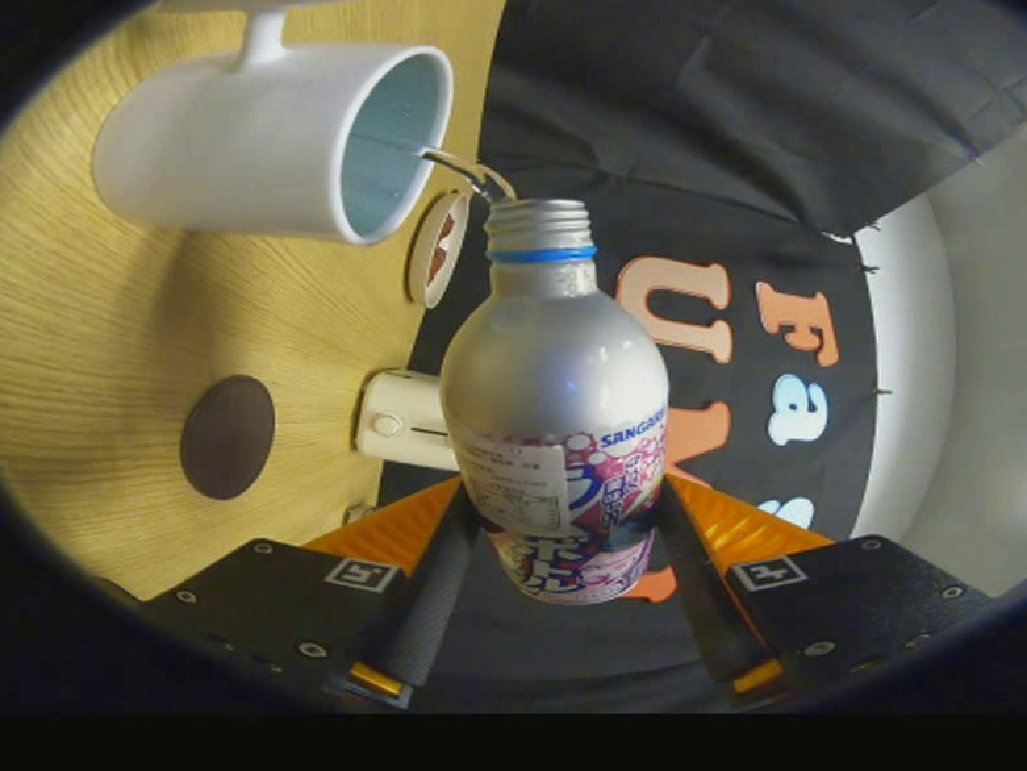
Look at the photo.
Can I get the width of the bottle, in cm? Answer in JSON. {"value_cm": 5.9}
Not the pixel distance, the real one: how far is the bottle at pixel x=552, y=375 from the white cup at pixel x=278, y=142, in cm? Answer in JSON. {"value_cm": 10.1}
